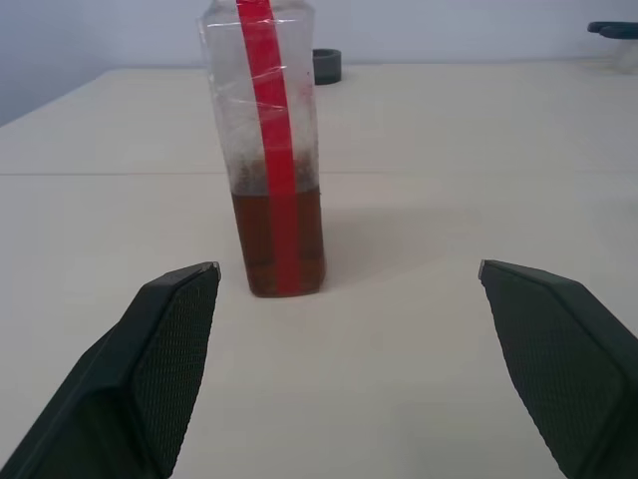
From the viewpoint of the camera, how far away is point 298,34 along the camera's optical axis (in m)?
0.155

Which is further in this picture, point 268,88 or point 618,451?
point 268,88

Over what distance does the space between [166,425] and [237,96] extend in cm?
13.5

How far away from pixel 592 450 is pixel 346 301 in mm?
151

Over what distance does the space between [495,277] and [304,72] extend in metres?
0.117

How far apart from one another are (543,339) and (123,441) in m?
0.075

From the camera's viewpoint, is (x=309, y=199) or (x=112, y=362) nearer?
(x=112, y=362)

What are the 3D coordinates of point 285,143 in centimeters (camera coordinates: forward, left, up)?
(17.6, 1.5, 4.4)

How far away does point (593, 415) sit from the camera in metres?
0.062

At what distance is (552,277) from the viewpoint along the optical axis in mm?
79

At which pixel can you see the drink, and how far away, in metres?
[279, 239], 0.196 metres

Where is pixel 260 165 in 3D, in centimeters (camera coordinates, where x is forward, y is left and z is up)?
(18.0, 2.7, 3.5)

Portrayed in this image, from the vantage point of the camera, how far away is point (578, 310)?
6.8 centimetres

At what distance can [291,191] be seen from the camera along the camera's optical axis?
0.186 metres

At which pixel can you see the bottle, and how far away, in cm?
[270,149], 17.7 cm

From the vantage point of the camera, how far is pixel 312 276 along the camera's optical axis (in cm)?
21.0

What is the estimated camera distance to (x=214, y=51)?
156 millimetres

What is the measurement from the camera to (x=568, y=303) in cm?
7.0
